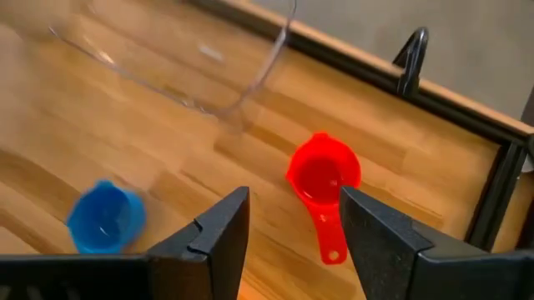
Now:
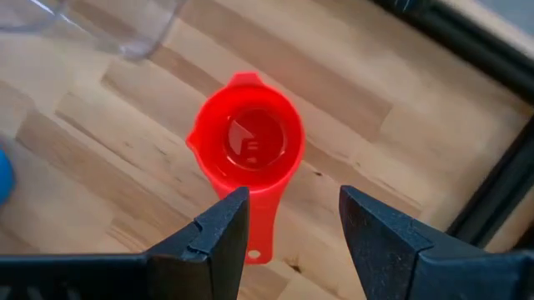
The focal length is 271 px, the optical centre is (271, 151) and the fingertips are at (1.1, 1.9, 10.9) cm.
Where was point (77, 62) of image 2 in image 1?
[194, 136]
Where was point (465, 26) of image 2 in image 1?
[441, 100]
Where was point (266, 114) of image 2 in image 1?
[327, 161]
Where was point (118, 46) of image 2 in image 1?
[223, 124]
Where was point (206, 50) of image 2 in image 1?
[284, 125]
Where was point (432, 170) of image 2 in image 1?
[444, 190]
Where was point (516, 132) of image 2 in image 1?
[492, 160]
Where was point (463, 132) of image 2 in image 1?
[458, 163]
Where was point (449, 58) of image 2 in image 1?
[437, 119]
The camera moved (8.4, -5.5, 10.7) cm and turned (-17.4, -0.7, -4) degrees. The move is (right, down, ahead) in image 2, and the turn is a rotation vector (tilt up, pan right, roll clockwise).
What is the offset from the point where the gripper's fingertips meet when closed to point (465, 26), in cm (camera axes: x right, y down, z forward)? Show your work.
Same point in image 1: (441, 100)
Lens distortion: small
With the camera's turn undone = (441, 100) rotated by (17.4, 0.7, 4) degrees = (471, 20)
Shift in x = 471 − 465 = 6 px, too small to triangulate
Depth by eye ≈ 20.5 cm
Right of the camera ≈ 14.8 cm
Down from the camera ≈ -9.6 cm
From the fingertips = (right, down, depth) − fingertips = (14.8, -9.6, 20.5) − (1.1, 1.9, 10.9) = (13.7, -11.5, 9.6) cm
Is that point where the fingertips would close? no
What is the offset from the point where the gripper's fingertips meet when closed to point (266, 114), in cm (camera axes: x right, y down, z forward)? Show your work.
Same point in image 1: (327, 161)
Lens distortion: small
With the camera's turn undone = (327, 161) rotated by (17.4, 0.7, 4) degrees = (335, 81)
Shift in x = 335 − 266 = 69 px
Pixels from centre = 335 − 271 = 64 px
Depth = (focal length × move right − pixels from centre × move ahead) / shift = (271 × 8.4 − 64 × 10.7) / 69 = (2276.4 − 684.8) / 69 = 1591.6 / 69 = 23.1 cm
Right of the camera = (x − centre x) × depth / focal length = (266 − 271) × 23.1 / 271 = -0.4 cm
Down from the camera = (y − centre y) × depth / focal length = (114 − 151) × 23.1 / 271 = -3.2 cm
From the fingertips = (right, down, depth) − fingertips = (-0.4, -3.2, 23.1) − (1.1, 1.9, 10.9) = (-1.5, -5.1, 12.2) cm
Is that point where the fingertips would close? no
